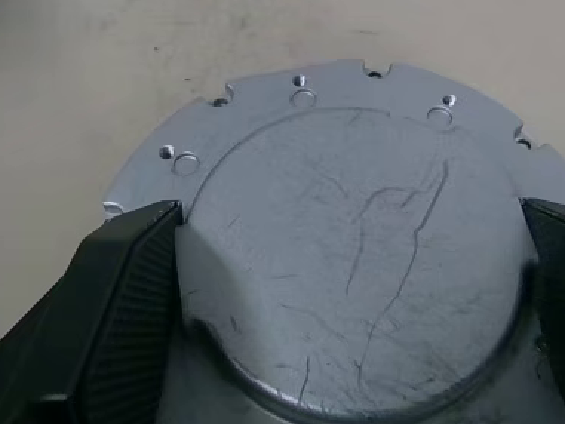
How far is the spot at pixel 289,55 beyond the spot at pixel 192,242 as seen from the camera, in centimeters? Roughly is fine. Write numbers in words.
Six centimetres.
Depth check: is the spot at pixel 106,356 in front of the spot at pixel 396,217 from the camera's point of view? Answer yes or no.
Yes.
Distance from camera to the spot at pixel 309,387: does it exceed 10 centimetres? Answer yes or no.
No.
